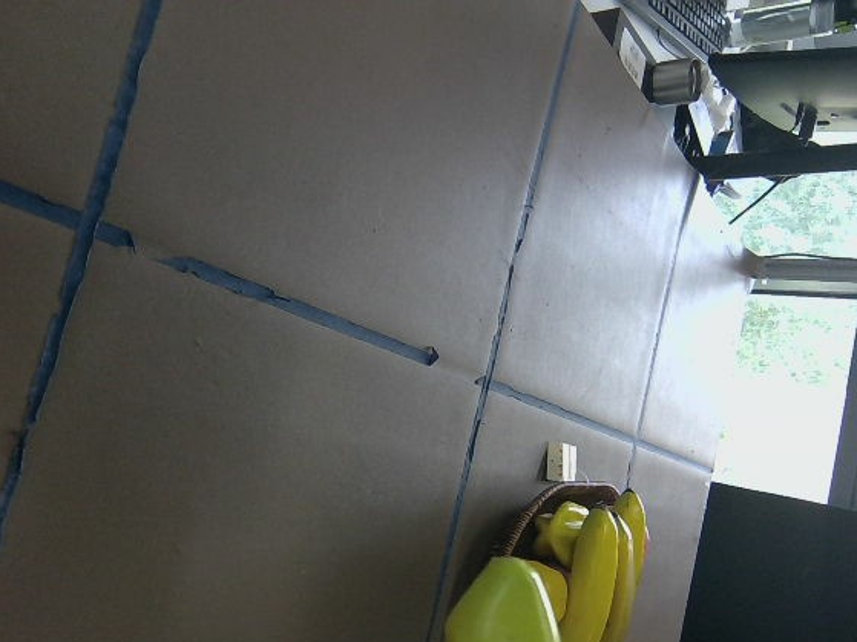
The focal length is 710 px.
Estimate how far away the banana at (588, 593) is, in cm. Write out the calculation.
Real size ≈ 4.1 cm
Opposite edges: (569, 590), (611, 598)
Apparent size = sqrt((611 - 569)^2 + (598 - 590)^2) = 43 px
Depth = focal length * real size / apparent size = 710 * 4.1 / 43 = 67.7 cm
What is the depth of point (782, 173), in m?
1.118
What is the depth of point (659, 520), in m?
1.101
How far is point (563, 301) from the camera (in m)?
0.765
